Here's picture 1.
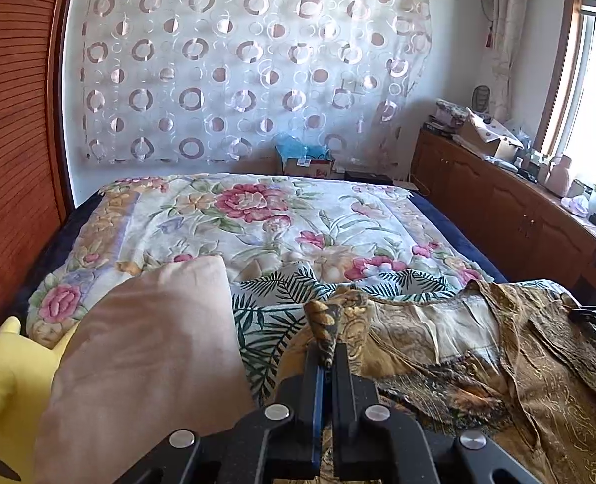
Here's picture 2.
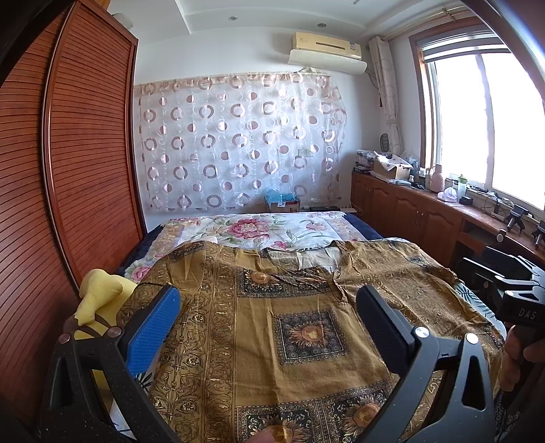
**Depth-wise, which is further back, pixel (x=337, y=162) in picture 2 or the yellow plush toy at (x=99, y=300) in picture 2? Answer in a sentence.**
Out of pixel (x=337, y=162) in picture 2 and the yellow plush toy at (x=99, y=300) in picture 2, the one further from the camera is pixel (x=337, y=162) in picture 2.

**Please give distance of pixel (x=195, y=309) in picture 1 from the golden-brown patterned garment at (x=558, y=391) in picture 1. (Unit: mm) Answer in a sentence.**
Pixel (x=195, y=309) in picture 1 and the golden-brown patterned garment at (x=558, y=391) in picture 1 are 348 millimetres apart.

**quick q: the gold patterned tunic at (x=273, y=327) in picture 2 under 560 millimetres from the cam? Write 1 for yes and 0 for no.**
1

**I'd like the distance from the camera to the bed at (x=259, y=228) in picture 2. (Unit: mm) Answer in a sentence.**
From where the picture was taken, the bed at (x=259, y=228) in picture 2 is about 1266 millimetres away.

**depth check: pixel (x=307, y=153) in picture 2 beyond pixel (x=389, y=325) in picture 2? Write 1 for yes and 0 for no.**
1

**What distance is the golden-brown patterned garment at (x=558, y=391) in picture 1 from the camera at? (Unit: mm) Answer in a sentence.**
Seen from the camera, the golden-brown patterned garment at (x=558, y=391) in picture 1 lies at a depth of 198 millimetres.

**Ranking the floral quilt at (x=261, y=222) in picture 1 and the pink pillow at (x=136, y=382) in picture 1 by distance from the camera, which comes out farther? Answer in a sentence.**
Looking at the floral quilt at (x=261, y=222) in picture 1 and the pink pillow at (x=136, y=382) in picture 1, the one further back is the floral quilt.

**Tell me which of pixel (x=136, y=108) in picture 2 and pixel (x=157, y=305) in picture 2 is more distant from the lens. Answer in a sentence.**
Between pixel (x=136, y=108) in picture 2 and pixel (x=157, y=305) in picture 2, the more distant from the lens is pixel (x=136, y=108) in picture 2.

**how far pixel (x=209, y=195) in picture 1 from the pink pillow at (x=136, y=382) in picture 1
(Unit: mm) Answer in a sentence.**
The distance separating pixel (x=209, y=195) in picture 1 and the pink pillow at (x=136, y=382) in picture 1 is roughly 952 millimetres.

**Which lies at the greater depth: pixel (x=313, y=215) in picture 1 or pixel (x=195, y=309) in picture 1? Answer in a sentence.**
Measured from the camera, the farther of pixel (x=313, y=215) in picture 1 and pixel (x=195, y=309) in picture 1 is pixel (x=313, y=215) in picture 1.

